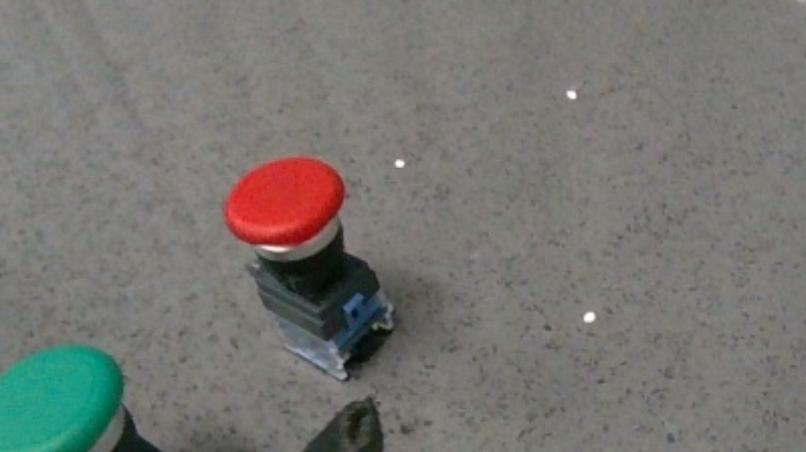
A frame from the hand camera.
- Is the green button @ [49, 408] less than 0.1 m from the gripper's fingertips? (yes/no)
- no
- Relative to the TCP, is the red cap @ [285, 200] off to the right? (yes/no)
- no
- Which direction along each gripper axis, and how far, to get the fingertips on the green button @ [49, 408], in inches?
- The gripper should go 5.0 in left, 2.7 in down and 3.1 in forward.
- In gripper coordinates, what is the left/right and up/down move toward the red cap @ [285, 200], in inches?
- The in-plane displacement from the gripper axis to the red cap @ [285, 200] amounts to 3.1 in left and 1.8 in down.
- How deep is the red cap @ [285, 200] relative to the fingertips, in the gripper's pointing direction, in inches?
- 5.8 in along the approach axis.
